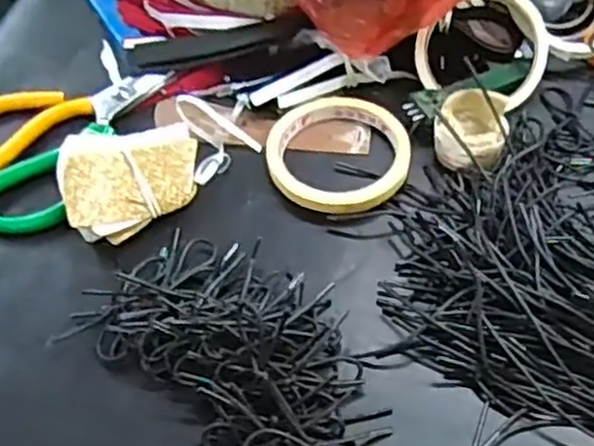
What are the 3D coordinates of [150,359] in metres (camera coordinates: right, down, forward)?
(-0.081, 0.079, 0.417)

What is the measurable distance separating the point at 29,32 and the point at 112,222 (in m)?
0.205

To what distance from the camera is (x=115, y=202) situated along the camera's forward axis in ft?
1.535

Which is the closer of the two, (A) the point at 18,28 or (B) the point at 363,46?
(B) the point at 363,46

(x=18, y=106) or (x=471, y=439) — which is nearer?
(x=471, y=439)

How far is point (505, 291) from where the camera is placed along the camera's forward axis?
0.392 m

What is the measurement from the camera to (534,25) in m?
0.506

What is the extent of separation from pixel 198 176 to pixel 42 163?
104mm

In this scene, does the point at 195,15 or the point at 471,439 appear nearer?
the point at 471,439

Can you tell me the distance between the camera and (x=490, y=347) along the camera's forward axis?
38.9 centimetres

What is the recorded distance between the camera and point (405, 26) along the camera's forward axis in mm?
514

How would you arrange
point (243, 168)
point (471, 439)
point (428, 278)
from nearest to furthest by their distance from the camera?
1. point (471, 439)
2. point (428, 278)
3. point (243, 168)

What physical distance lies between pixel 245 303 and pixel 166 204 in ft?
0.297

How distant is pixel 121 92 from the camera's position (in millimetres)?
536

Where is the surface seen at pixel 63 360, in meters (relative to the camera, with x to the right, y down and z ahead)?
(-0.132, 0.082, 0.436)

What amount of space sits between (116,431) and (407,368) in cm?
16.9

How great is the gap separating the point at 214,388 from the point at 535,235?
203 millimetres

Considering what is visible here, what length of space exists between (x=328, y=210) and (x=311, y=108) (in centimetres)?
8.6

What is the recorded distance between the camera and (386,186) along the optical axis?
47.0cm

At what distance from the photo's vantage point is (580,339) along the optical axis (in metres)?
0.376

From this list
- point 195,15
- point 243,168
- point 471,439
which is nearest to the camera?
point 471,439

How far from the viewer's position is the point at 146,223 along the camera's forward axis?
18.49 inches

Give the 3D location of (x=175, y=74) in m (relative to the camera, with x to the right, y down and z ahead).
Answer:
(-0.078, -0.098, 0.544)
